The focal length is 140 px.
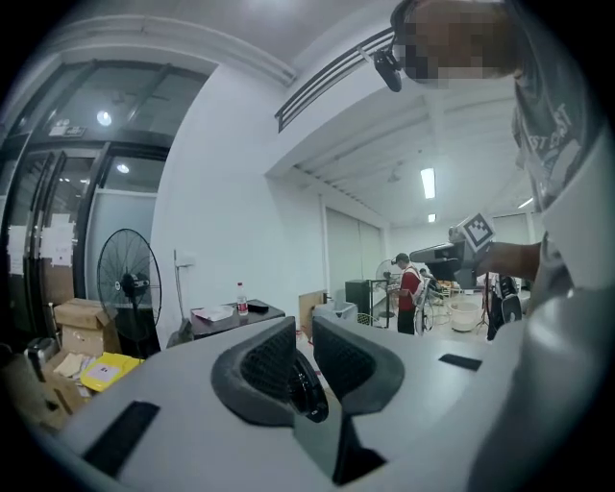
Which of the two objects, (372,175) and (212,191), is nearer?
(212,191)

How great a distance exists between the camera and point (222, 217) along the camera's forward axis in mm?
1377

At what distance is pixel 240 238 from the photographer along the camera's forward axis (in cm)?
149.8

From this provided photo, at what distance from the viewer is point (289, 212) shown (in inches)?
77.94

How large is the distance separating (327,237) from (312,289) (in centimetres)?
89.8

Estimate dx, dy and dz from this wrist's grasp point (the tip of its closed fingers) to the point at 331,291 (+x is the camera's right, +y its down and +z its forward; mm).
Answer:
(473, 757, 2484)

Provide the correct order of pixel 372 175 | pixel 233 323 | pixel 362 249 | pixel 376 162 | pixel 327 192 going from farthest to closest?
pixel 362 249
pixel 327 192
pixel 372 175
pixel 376 162
pixel 233 323

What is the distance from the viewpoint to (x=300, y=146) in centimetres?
131.9

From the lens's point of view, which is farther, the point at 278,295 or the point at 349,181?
the point at 349,181

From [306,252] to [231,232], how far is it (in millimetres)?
1078

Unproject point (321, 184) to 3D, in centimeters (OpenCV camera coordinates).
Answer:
(28.6, -111.1, 239.3)

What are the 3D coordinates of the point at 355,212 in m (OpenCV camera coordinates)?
(1.167, -0.817, 3.234)

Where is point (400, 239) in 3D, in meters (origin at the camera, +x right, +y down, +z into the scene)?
(3.199, -0.272, 4.369)

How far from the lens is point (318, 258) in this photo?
230.3 centimetres

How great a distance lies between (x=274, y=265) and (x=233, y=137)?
1715 mm

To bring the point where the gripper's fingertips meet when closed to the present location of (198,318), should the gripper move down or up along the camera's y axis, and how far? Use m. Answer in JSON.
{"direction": "down", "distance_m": 0.410}

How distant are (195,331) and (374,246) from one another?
4.56 meters

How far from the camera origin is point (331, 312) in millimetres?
1804

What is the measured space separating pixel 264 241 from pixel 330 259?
1389mm

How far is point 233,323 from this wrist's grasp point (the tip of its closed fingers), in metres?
0.87

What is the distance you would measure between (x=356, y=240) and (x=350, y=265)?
27.10 inches

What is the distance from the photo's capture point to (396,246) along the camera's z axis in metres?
4.45

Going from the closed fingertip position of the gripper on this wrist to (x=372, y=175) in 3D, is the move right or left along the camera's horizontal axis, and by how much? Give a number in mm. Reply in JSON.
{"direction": "right", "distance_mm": 1110}

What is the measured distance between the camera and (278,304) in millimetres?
1734

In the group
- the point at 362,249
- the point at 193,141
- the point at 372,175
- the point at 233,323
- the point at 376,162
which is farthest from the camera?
the point at 362,249

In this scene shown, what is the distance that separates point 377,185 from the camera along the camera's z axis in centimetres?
246.5

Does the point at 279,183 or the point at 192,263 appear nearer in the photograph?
the point at 192,263
